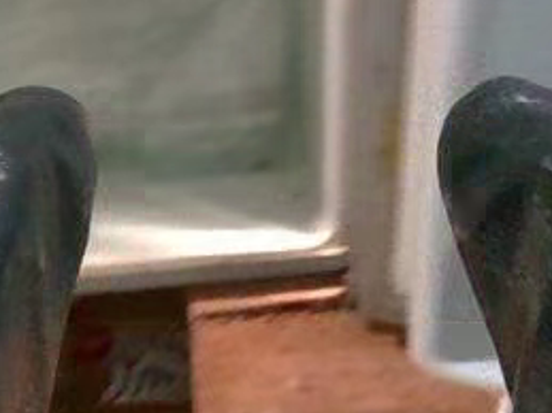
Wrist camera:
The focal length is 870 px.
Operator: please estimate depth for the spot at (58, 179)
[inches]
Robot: 3.2
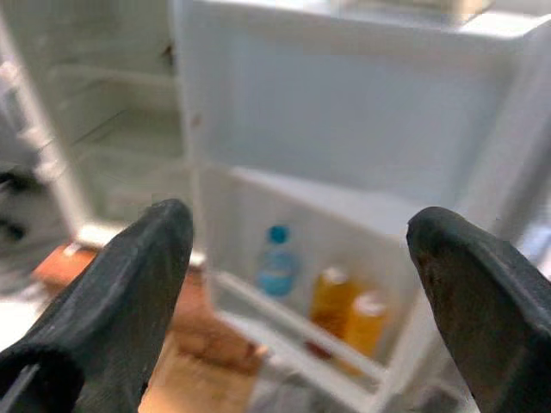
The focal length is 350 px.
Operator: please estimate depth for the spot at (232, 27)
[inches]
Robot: 15.2
